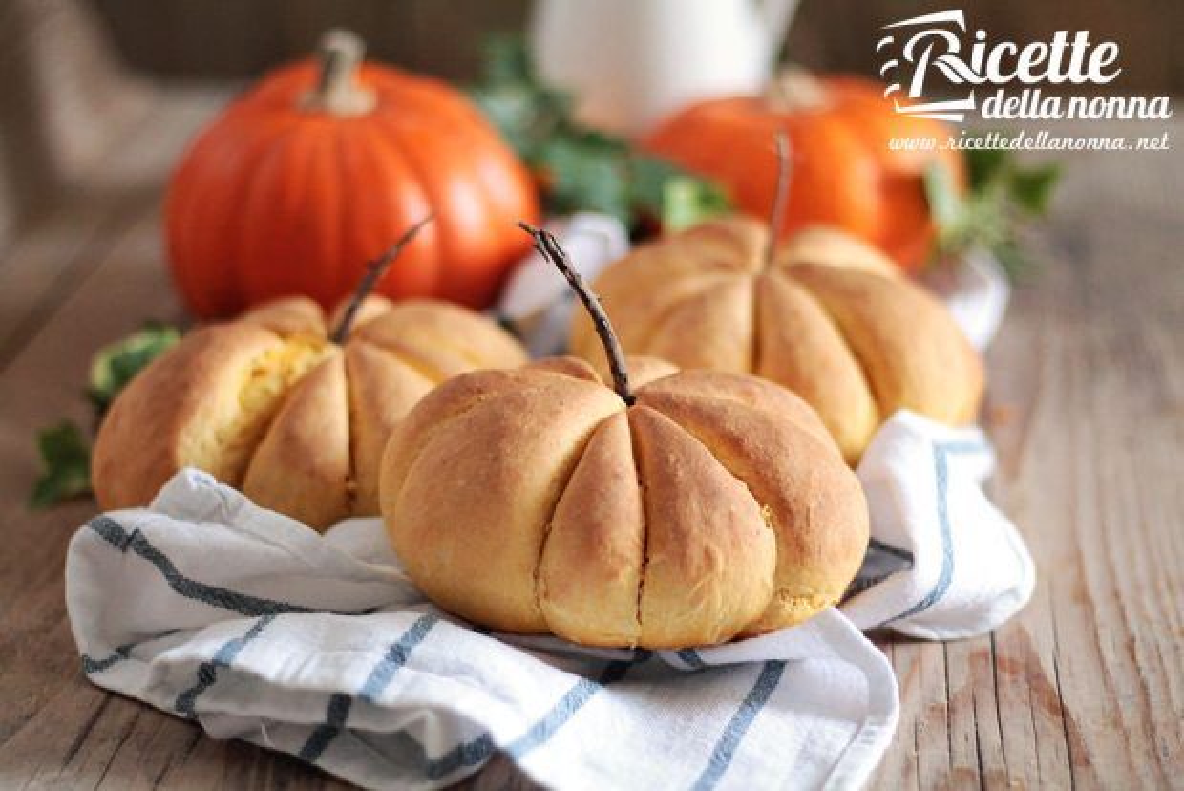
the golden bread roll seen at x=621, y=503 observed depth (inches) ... 23
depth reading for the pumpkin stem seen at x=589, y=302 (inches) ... 24
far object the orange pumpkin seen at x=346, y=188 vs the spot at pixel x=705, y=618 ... orange pumpkin seen at x=346, y=188
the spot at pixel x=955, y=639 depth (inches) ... 25
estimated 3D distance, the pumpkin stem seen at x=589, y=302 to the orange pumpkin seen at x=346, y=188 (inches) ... 7
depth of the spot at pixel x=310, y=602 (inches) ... 24
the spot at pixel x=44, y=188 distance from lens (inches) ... 36
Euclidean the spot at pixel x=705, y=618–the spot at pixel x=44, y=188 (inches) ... 17
